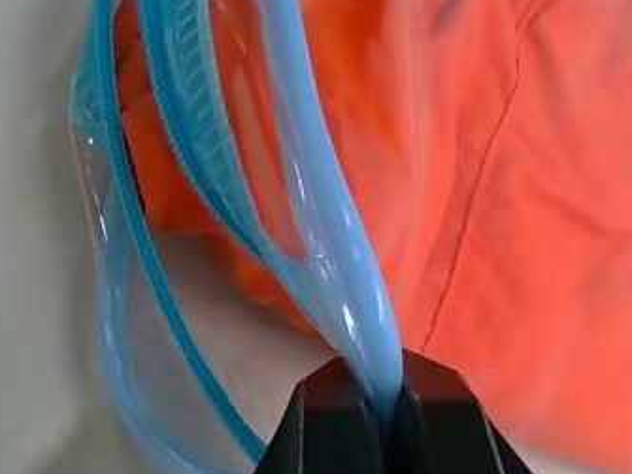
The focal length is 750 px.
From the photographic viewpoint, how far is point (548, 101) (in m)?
0.176

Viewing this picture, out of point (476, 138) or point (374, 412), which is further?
point (476, 138)

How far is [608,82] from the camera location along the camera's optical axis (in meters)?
0.194

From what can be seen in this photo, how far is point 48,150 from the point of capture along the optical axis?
14.5 centimetres

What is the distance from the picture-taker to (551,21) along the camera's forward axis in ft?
0.611

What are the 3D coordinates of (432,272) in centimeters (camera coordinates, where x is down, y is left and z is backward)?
(0.7, -2.2, -14.2)

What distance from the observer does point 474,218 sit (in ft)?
0.501

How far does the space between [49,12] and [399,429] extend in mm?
125

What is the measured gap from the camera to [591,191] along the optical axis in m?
0.177

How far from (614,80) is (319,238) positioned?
13.9 cm

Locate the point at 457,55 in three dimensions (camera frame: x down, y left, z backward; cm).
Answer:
(-3.7, -2.9, -15.8)

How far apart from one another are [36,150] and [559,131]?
0.375 ft

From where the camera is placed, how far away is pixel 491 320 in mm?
148

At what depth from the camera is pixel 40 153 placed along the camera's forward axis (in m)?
0.144

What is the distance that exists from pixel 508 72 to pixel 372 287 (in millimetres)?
102

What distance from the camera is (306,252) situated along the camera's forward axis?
8.7cm

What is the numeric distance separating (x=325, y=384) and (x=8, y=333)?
0.072 m

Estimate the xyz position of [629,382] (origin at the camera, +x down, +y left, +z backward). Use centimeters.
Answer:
(3.4, -7.2, -16.8)

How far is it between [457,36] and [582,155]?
45 millimetres

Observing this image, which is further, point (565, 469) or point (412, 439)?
point (565, 469)
